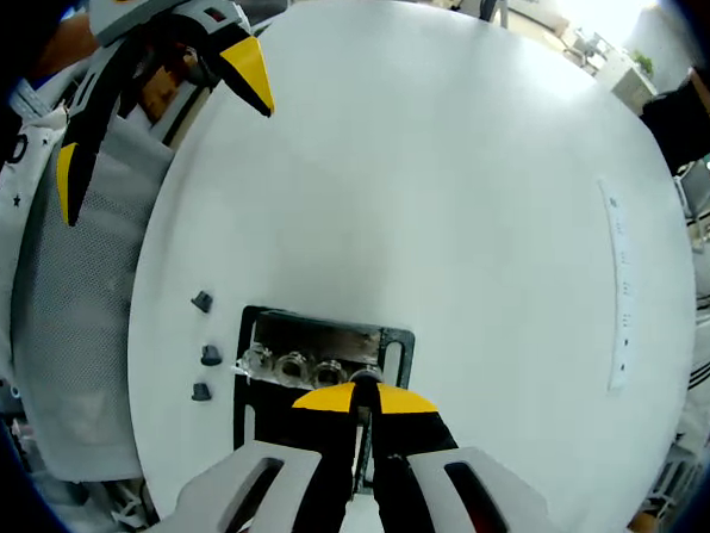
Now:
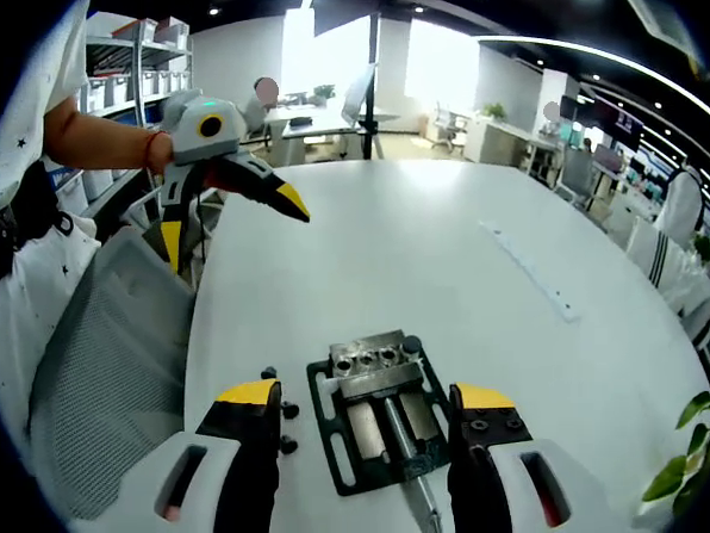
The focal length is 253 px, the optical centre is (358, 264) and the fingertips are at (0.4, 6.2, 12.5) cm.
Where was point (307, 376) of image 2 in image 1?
[242, 320]
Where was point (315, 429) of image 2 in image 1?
[230, 388]
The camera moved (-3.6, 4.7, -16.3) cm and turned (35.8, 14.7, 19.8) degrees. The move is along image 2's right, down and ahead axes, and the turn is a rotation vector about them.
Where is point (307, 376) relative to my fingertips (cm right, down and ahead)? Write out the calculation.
Match in image 1: (242, 320)
Lens distortion: small
Without the rotation = (242, 320) rotated by (-35.8, -14.7, -19.8) degrees = (130, 701)
Shift in y = 701 - 376 = 325 px
Pixels from centre = 701 - 264 = 437 px
Depth = (focal length * move down - pixels from centre * move ahead) / shift = (253 * 4.7 - 437 * (-16.3)) / 325 = (1189.1 - (-7123.1)) / 325 = 8312.2 / 325 = 25.6 cm
Right of the camera ~ -5.6 cm
Down from the camera ~ 12.3 cm
Offset = (right, down, depth) - fingertips = (-5.6, 12.3, 25.6) - (0.4, 6.2, 12.5) = (-6.0, 6.1, 13.1) cm
Is that point where the fingertips would close? no
